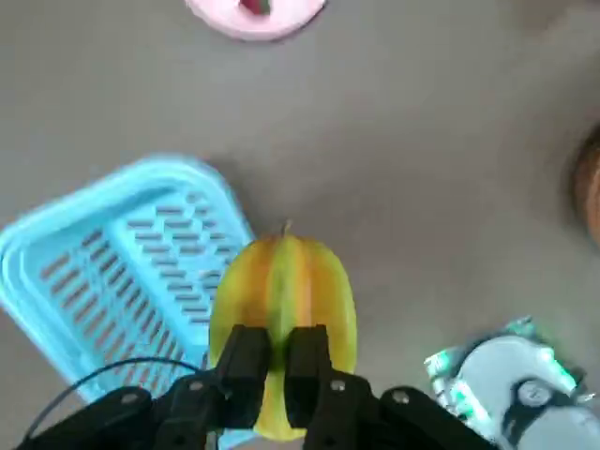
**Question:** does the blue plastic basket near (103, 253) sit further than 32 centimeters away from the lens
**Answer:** yes

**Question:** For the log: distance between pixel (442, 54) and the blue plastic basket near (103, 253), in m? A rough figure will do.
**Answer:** 0.50 meters

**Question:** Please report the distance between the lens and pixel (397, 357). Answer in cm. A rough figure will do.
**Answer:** 62 centimeters

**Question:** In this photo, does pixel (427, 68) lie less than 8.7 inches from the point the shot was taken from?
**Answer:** no

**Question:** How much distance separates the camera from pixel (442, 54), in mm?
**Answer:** 462 millimeters

